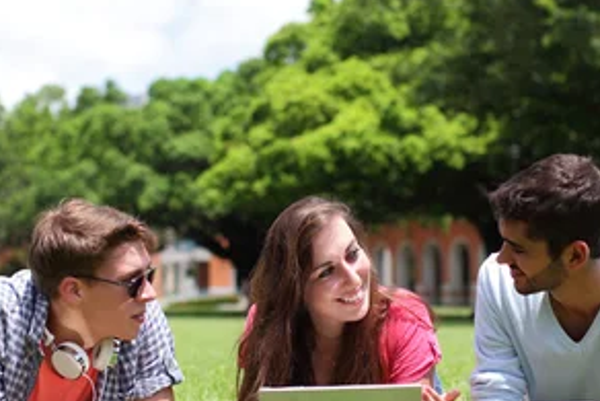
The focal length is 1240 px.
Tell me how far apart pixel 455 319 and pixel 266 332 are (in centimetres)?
2520

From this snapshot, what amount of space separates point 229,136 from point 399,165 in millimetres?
10284

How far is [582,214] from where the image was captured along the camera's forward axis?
14.2 ft

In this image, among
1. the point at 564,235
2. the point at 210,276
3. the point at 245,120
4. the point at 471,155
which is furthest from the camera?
the point at 210,276

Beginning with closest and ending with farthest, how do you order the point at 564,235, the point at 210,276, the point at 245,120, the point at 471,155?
the point at 564,235 → the point at 471,155 → the point at 245,120 → the point at 210,276

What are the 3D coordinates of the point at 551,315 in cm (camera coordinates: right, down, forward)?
(97, 44, 480)

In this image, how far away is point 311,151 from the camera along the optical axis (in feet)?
110

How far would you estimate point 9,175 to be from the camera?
5067cm

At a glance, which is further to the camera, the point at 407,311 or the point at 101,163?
the point at 101,163

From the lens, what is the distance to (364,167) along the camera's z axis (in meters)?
32.9

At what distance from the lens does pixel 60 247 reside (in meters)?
4.41

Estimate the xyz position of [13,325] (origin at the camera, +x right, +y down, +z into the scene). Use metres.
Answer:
(-1.05, 0.46, 4.52)

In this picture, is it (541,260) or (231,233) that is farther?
(231,233)

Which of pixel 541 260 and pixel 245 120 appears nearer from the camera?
pixel 541 260

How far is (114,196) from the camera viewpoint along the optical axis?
4294cm

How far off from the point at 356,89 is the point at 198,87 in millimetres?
12395

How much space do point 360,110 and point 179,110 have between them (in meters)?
12.5

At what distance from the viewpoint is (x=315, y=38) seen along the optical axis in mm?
38792

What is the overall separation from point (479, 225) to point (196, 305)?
25.6 meters

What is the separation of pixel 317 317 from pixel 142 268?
0.87m

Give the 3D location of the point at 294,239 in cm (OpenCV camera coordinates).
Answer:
(-2, 15, 490)

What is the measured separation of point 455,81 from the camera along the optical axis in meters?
26.3

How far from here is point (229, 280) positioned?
77.0m
